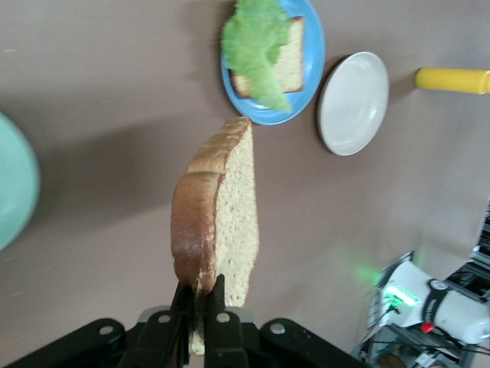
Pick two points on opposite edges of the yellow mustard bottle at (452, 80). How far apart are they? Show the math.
True size ≈ 4.8 cm
Edges: (452, 90), (453, 68)
Size in the image = √((453 - 452)² + (90 - 68)²) = 22 px
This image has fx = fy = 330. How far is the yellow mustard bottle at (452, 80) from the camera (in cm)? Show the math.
Distance = focal length × true size / size in the image = 330 × 4.8 / 22 = 72.0 cm
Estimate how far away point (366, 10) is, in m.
0.61
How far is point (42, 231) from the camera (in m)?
0.41
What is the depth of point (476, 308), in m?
1.02
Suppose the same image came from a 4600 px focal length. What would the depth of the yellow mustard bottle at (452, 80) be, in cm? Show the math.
Distance = focal length × true size / size in the image = 4600 × 4.8 / 22 = 1003.6 cm
